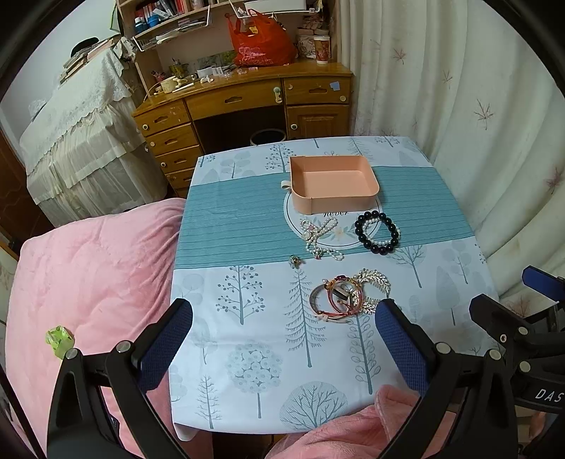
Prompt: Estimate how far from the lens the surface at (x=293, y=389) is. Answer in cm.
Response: It's about 26.7 centimetres away.

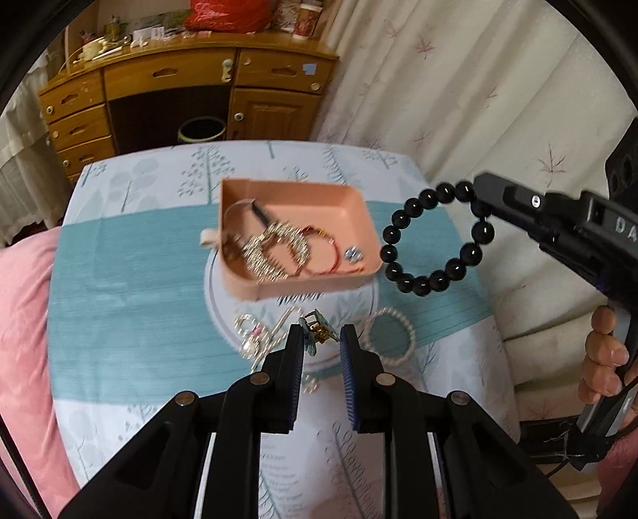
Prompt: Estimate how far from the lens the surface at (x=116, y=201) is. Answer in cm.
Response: It's about 24.3 centimetres away.

